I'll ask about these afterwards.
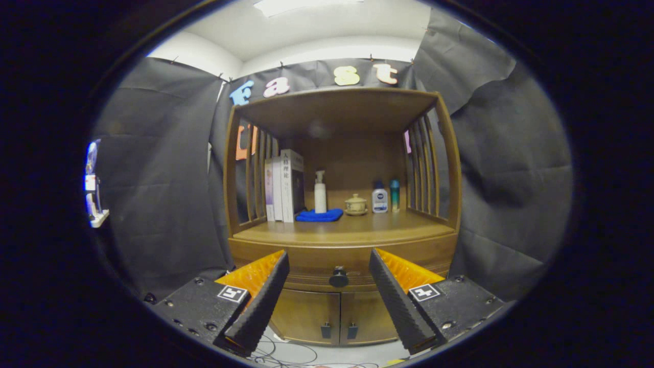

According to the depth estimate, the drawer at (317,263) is 31 cm from the camera.
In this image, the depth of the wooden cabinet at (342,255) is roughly 30 cm.
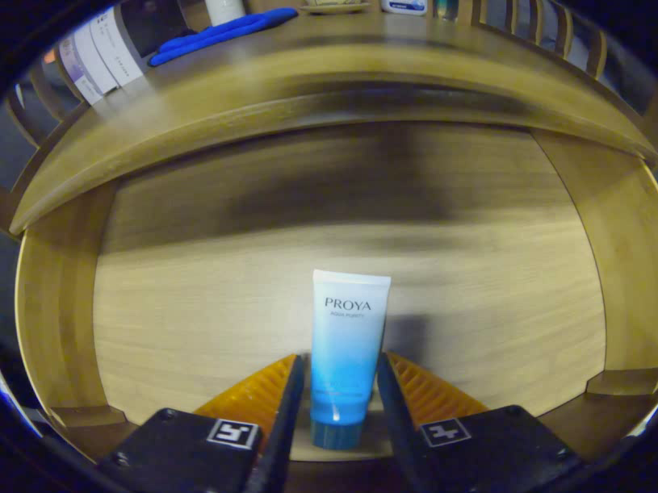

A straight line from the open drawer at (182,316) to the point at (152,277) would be 5 cm long.
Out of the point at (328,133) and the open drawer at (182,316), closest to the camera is the open drawer at (182,316).
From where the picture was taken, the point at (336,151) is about 20 cm away.
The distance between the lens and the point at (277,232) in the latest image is 18 cm.
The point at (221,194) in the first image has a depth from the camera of 105 cm.
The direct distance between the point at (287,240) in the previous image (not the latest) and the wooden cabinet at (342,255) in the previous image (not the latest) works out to 12 cm.
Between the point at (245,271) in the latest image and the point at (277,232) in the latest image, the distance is 4 cm.
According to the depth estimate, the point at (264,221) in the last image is 18 cm from the camera.
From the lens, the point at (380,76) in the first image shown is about 109 cm away.
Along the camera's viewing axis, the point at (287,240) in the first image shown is 33 cm out.
